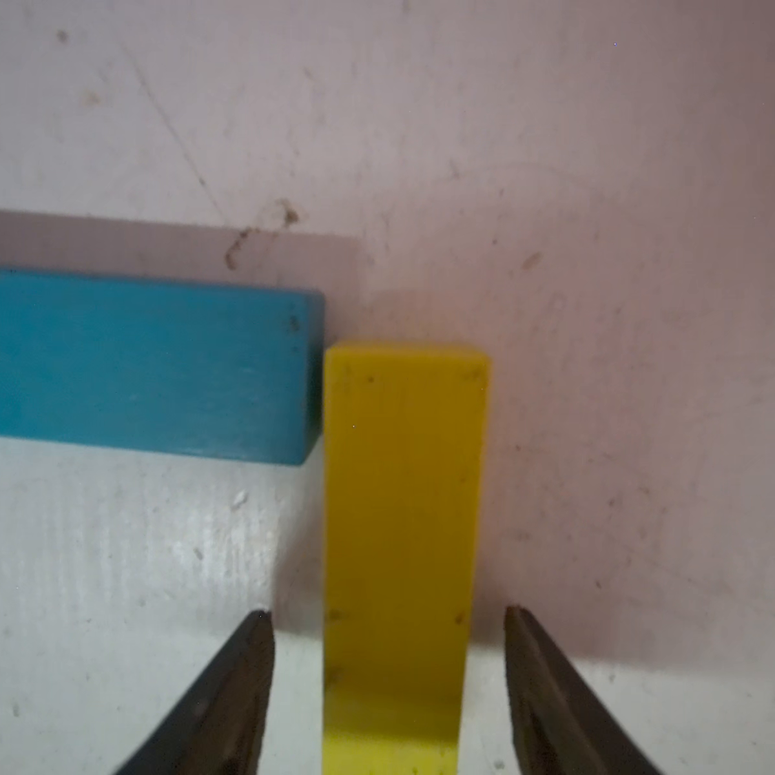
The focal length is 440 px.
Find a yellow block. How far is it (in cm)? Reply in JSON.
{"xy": [403, 394], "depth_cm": 7.5}
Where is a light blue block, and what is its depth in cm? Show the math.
Pixel: (110, 361)
Endpoints: (53, 440), (66, 274)
Size in pixels = √((66 − 53)² + (440 − 274)²) = 167 px
Real size ≈ 2.8 cm
Distance = focal length × real size ÷ size in pixels = 440 × 2.8 ÷ 167 = 7.4 cm
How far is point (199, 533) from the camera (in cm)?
9.9
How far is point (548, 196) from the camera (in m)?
0.082
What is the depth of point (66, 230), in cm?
8.5
